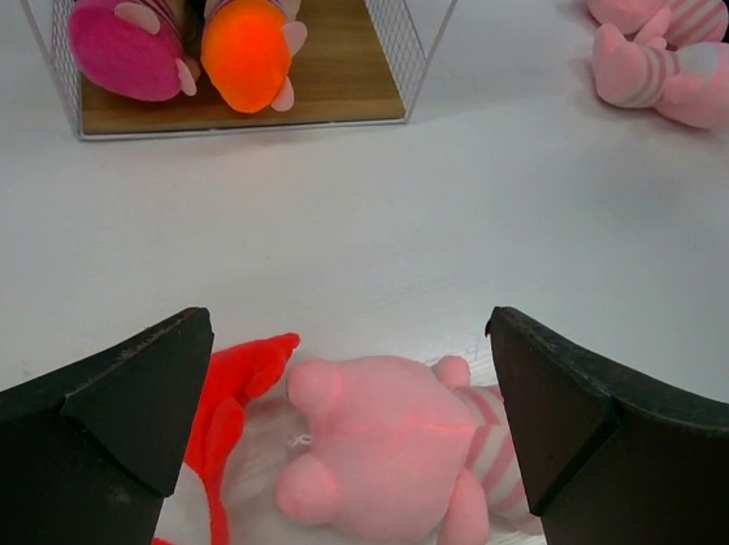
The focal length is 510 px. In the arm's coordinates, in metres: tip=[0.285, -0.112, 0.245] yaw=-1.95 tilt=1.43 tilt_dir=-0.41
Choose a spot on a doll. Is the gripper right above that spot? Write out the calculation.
Doll: at (127, 18)
Where the gripper would land: (299, 440)
Gap right in the image ~ -0.142 m
Gap up in the image ~ 0.262 m
Image right, in the arm's axes = (cos(yaw), sin(yaw)) = (cos(-1.95), sin(-1.95)) = (-0.370, -0.929)
Image up, in the arm's axes = (-sin(yaw), cos(yaw)) = (0.929, -0.370)
Move = gap right * image right + gap up * image up = -0.142 * (-0.370, -0.929) + 0.262 * (0.929, -0.370) = (0.296, 0.035) m
Target = tip + move = (0.285, -0.112) + (0.296, 0.035) = (0.581, -0.077) m
Distance to move = sqrt(0.296**2 + 0.035**2) = 0.298 m
Lined up (within 0.02 m)? 0.298 >= 0.02, so no
